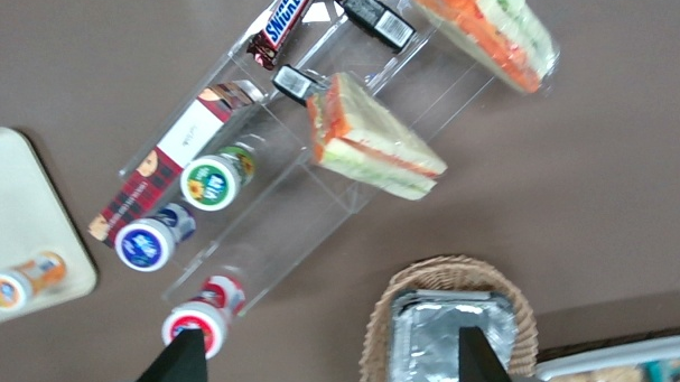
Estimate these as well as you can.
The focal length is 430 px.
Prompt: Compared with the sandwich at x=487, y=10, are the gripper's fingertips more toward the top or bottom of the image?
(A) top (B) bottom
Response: (B)

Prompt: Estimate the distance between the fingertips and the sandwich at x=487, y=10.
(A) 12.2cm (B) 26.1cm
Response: (B)

